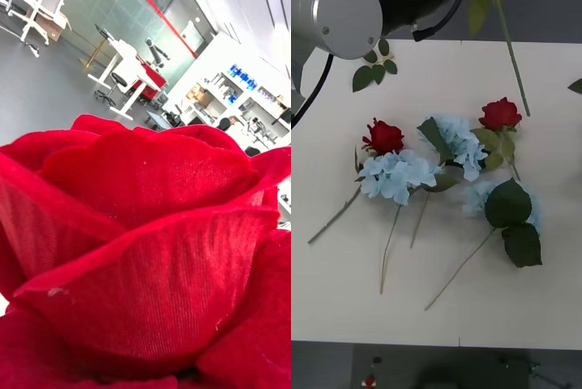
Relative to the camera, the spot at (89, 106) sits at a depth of three hundred sixty-two centimetres.
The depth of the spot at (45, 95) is three hundred two centimetres.
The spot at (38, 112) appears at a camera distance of two hundred sixty-four centimetres.
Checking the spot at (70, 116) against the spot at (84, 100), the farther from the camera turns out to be the spot at (84, 100).
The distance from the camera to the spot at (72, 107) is three hundred twenty-six centimetres.
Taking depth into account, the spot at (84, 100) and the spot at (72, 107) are forty-eight centimetres apart.
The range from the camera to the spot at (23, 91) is two hundred seventy-four centimetres.
